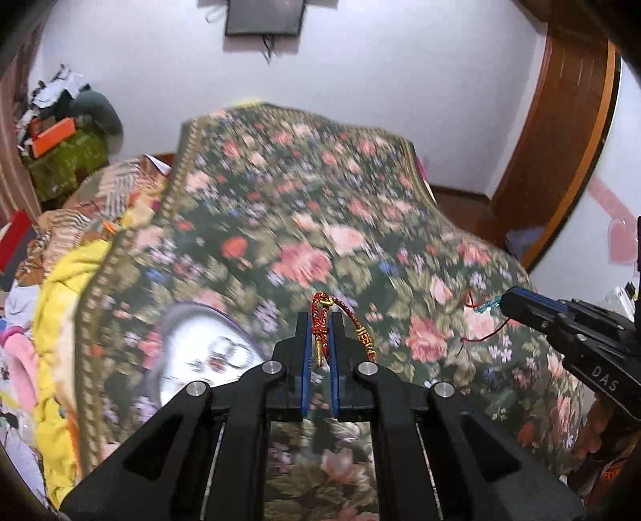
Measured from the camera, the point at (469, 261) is 0.292 m away.
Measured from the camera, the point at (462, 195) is 1.889 m away.
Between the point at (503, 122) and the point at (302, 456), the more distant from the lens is the point at (503, 122).
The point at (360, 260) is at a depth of 0.273 m.
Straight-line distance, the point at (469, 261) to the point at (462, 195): 1.996 m.
